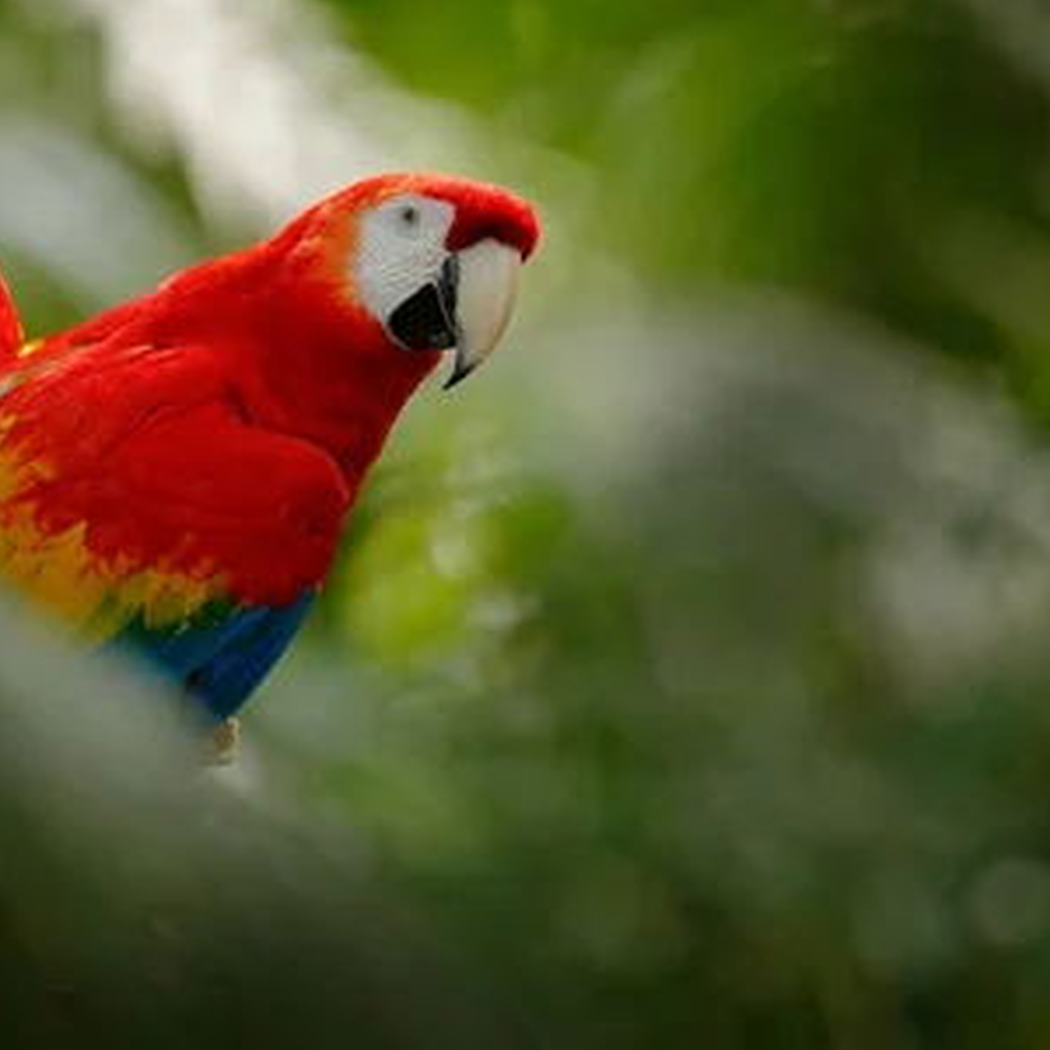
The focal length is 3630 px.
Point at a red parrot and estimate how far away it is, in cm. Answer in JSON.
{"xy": [218, 428], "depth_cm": 170.2}
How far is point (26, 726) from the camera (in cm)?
107.4
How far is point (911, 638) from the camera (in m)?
2.285
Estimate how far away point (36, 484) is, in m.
1.680
